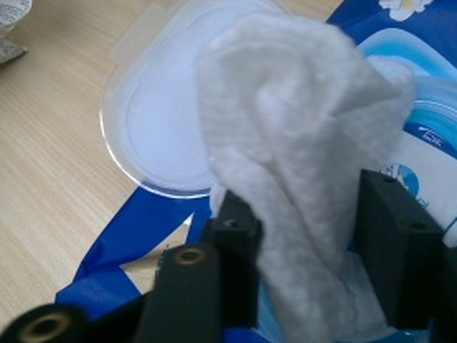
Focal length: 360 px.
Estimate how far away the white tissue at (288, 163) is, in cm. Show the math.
True size ~ 6.7 cm
Edge pixels: (265, 285), (317, 21)
Size in the image = sqrt((317 - 265)**2 + (285 - 21)**2) = 269 px
Distance from the camera = focal length * true size / size in the image = 360 * 6.7 / 269 = 9.0 cm
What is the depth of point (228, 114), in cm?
9.3
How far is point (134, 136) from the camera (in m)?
0.134
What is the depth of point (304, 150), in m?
0.089
